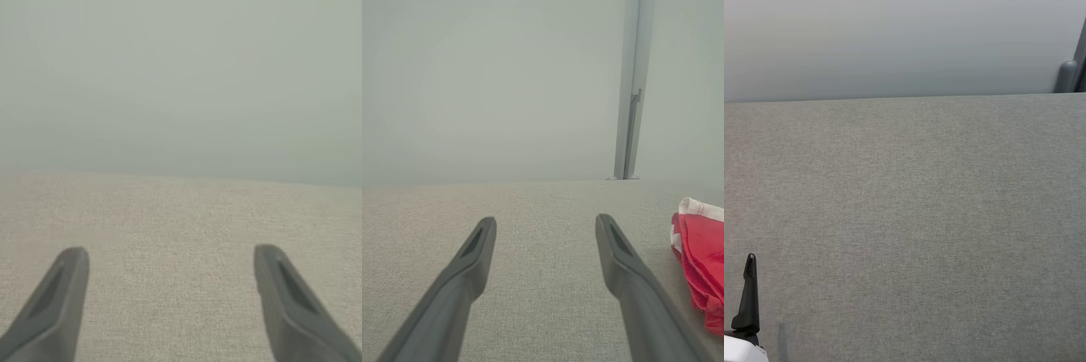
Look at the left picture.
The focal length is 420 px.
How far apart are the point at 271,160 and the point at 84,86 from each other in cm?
38.0

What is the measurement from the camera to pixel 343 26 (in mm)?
733

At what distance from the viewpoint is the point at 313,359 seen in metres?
0.068

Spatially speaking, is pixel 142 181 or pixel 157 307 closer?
pixel 157 307

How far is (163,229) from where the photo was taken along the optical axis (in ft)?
1.267

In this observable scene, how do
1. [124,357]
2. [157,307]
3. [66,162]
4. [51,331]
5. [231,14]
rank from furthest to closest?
1. [66,162]
2. [231,14]
3. [157,307]
4. [124,357]
5. [51,331]

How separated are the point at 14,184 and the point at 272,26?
0.503 m

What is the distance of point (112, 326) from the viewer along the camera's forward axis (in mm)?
273

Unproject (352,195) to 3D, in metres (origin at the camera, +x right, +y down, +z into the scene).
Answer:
(0.201, 0.018, 0.496)

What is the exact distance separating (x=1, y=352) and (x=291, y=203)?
418 mm

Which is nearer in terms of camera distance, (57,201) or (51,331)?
(51,331)

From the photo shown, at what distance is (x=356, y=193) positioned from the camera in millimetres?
503

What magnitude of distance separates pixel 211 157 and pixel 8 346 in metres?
0.773

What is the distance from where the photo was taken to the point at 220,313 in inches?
11.45

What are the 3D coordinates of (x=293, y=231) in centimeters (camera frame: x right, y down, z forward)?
(10.8, 4.9, 39.9)

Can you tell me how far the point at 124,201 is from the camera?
442 millimetres

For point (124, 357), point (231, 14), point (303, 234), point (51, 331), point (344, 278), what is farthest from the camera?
point (231, 14)

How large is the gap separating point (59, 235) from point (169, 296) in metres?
0.124

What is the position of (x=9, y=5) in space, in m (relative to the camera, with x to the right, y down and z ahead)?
(-0.283, -0.289, 0.722)

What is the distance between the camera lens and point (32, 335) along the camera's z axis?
0.241ft

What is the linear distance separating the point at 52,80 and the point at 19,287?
1.807 ft

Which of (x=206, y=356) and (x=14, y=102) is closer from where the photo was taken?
(x=206, y=356)

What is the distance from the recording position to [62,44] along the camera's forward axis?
0.748 meters
